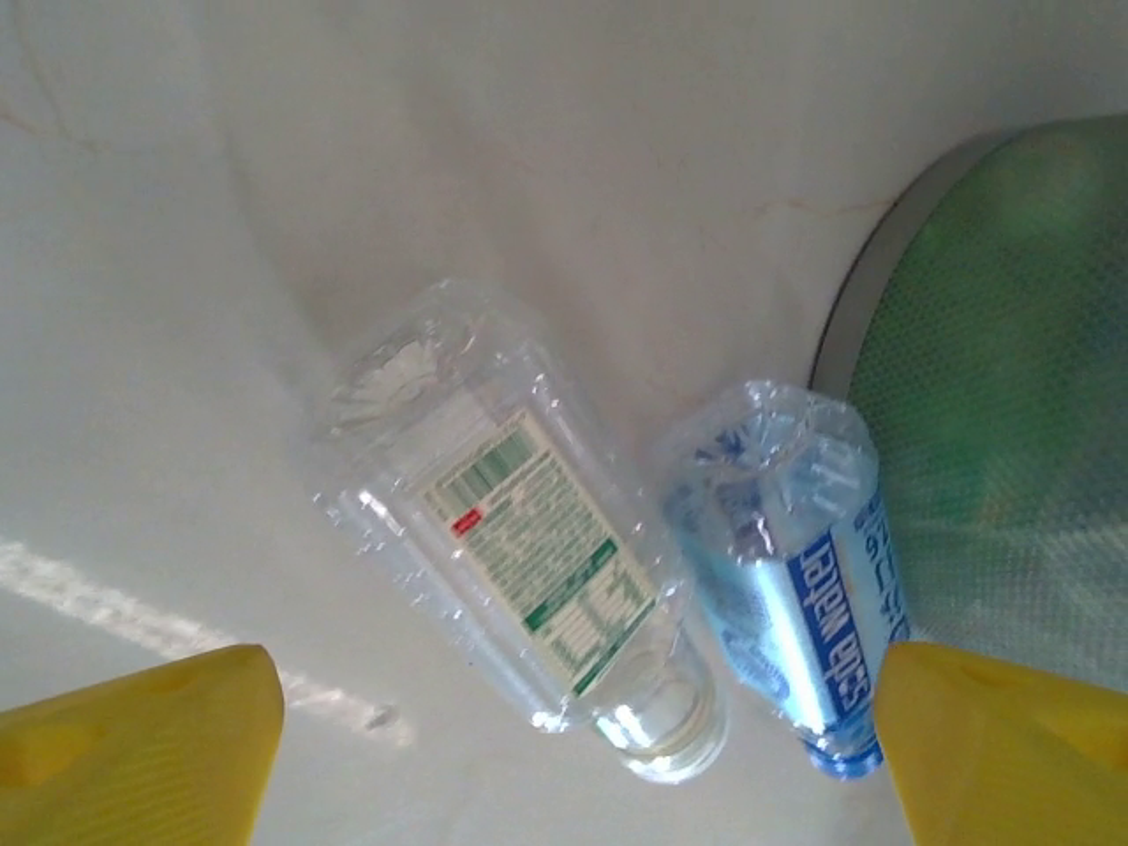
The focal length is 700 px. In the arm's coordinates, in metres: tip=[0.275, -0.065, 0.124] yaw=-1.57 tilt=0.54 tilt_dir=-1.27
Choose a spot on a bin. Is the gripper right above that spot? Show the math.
Bin: at (1005, 388)
Spot straight below the gripper: (454, 545)
Gap right in the picture ≈ 0.161 m
Gap up in the picture ≈ 0.011 m
Picture right, in the arm's axes = (cos(yaw), sin(yaw)) = (cos(-1.57), sin(-1.57)) = (0.001, -1.000)
Picture up, in the arm's axes = (-sin(yaw), cos(yaw)) = (1.000, 0.001)
Move = gap right × picture right + gap up × picture up = 0.161 × (0.001, -1.000) + 0.011 × (1.000, 0.001) = (0.011, -0.161) m
New position = tip + move = (0.275, -0.065) + (0.011, -0.161) = (0.286, -0.226) m
Distance to move = √(0.011² + (-0.161)²) = 0.161 m
Lined up (within 0.02 m)? 0.161 ≥ 0.02, so no
